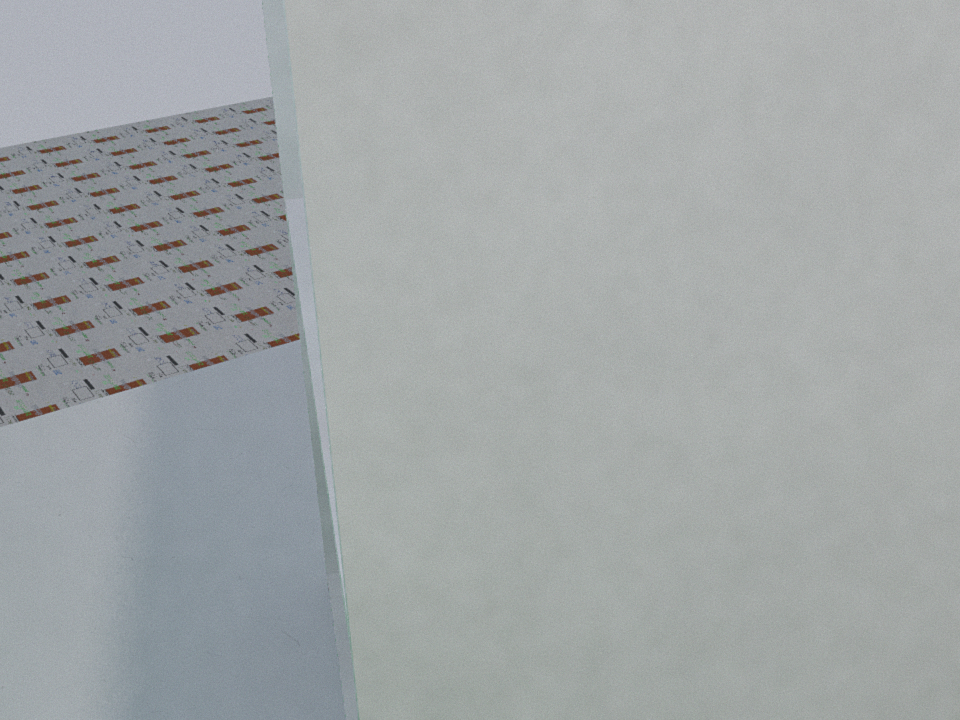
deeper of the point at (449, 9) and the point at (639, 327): the point at (639, 327)
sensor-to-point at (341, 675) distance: 0.82 meters
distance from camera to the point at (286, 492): 1.05 meters
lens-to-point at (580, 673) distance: 0.39 meters
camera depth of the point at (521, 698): 0.39 meters
